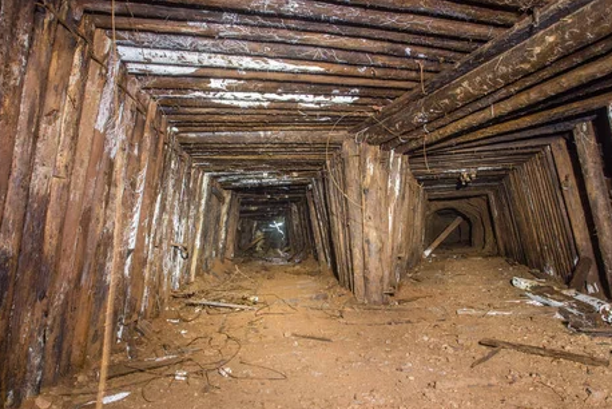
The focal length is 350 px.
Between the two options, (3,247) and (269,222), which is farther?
(269,222)

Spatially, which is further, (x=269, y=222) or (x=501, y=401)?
(x=269, y=222)

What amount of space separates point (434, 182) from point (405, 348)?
6.52 metres

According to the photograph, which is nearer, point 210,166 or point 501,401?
point 501,401

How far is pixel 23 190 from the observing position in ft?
7.56

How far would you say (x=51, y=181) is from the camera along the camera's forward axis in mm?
2560

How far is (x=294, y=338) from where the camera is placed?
13.8 feet

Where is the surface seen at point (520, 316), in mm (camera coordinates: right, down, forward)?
(2939, 1534, 4633)

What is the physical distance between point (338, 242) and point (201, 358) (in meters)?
3.92

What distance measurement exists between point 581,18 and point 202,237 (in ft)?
24.2

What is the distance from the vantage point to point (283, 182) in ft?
29.3

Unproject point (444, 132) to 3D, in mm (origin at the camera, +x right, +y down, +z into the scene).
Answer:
(1922, -981, 4843)

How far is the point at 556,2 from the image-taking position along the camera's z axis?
2.53 meters

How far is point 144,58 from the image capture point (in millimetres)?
3316

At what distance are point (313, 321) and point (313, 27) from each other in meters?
3.71

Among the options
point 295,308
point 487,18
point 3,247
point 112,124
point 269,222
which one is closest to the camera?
point 3,247

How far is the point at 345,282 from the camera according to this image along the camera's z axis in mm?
6683

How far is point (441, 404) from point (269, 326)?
8.70ft

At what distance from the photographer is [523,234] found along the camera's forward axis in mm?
8102

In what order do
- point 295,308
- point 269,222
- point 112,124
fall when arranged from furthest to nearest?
point 269,222 > point 295,308 > point 112,124

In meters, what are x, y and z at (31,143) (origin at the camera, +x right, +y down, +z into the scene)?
(-1.82, -0.40, 2.36)

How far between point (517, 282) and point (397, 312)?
9.24ft

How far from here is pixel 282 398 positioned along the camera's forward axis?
2.74 metres
